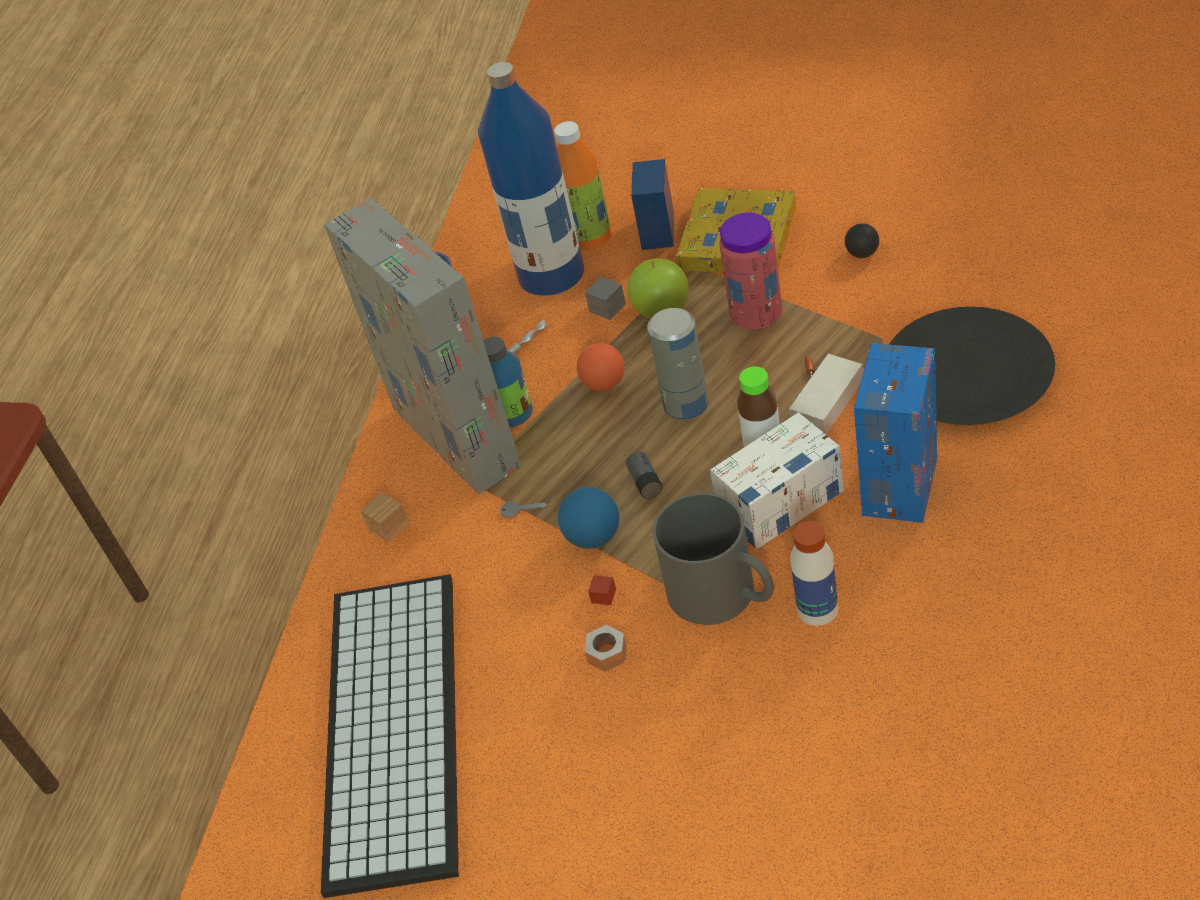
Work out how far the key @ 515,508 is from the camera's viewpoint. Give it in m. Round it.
1.8 meters
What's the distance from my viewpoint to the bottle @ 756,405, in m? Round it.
1.7 meters
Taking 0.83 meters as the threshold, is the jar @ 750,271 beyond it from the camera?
yes
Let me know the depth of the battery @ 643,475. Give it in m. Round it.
1.8 meters
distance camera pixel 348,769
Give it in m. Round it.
1.6 meters
